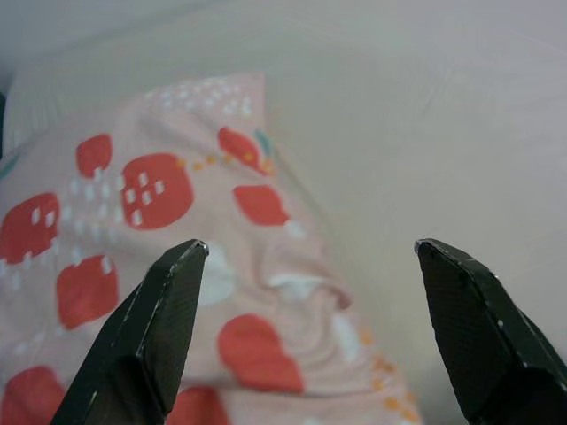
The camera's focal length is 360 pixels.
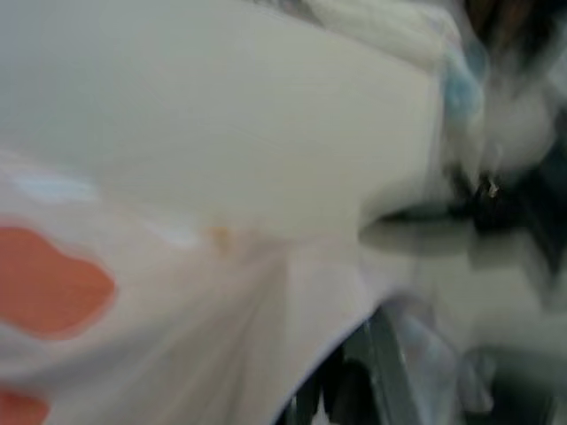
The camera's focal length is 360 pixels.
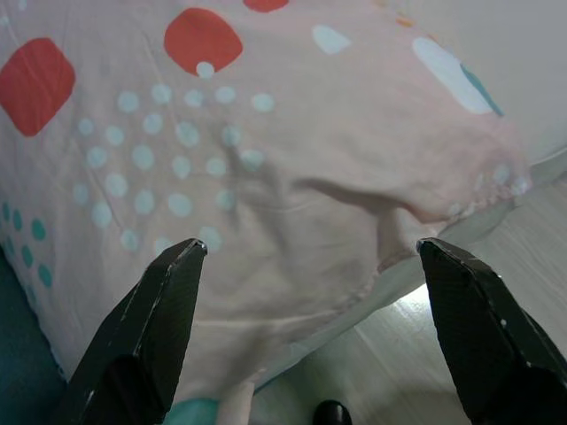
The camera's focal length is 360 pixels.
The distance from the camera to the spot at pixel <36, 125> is 20.7 cm.
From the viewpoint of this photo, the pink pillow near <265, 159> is 19.1 cm away.
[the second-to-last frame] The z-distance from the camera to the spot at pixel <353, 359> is 6.9 cm.
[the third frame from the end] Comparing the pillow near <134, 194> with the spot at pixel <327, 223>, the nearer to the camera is the pillow near <134, 194>.
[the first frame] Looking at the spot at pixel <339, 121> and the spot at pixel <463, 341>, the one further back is the spot at pixel <339, 121>.
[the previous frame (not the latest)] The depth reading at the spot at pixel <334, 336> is 7.2 cm.
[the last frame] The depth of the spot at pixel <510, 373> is 6.8 cm.
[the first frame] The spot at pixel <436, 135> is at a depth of 51.4 cm.
